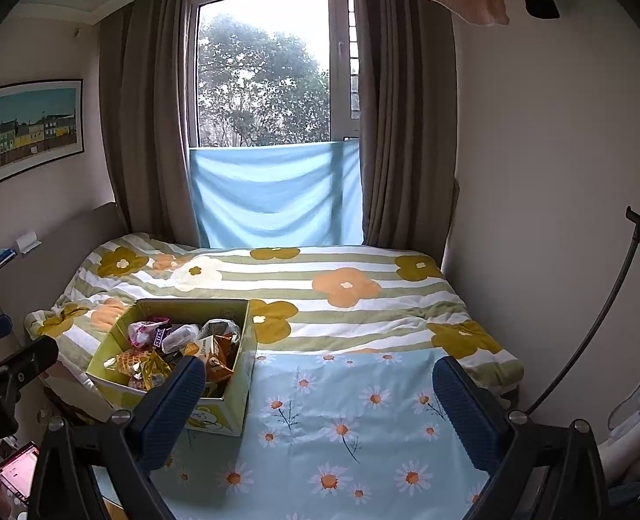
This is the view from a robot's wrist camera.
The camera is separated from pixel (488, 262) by 108 cm.
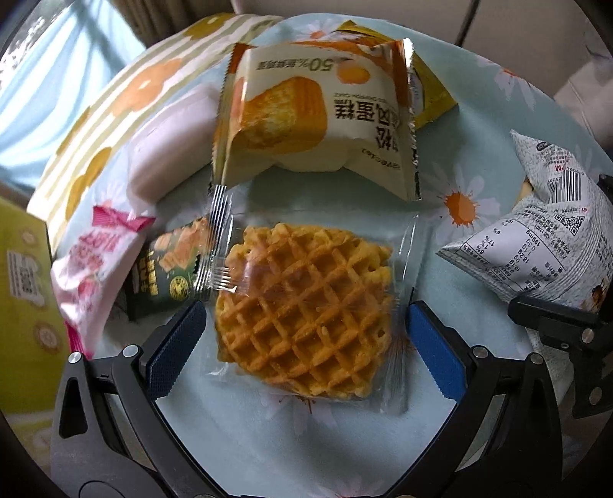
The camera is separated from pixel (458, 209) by 12 cm.
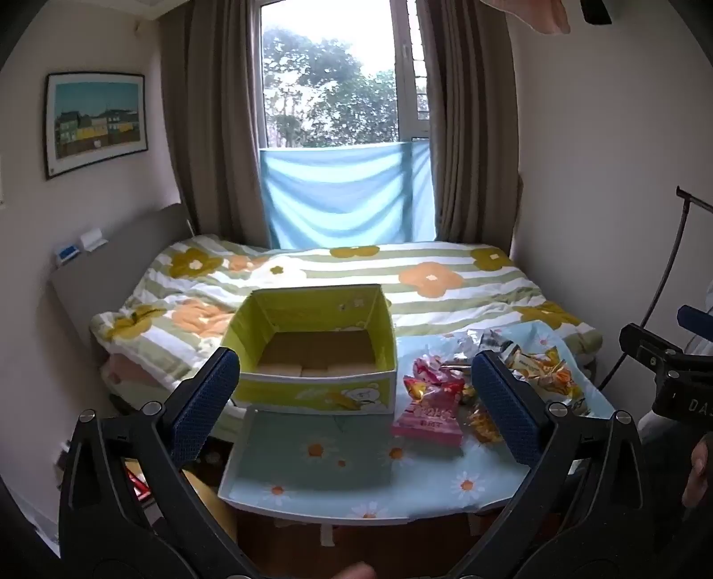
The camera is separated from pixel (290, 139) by 161 cm.
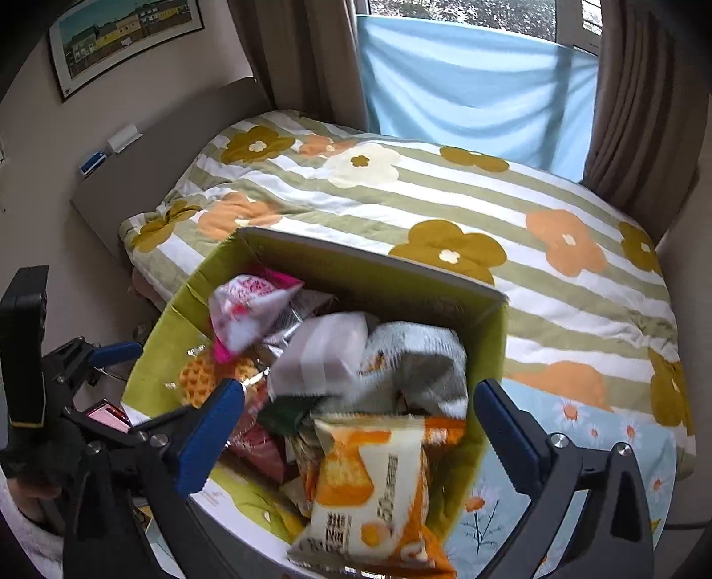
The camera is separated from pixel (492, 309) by 20 cm.
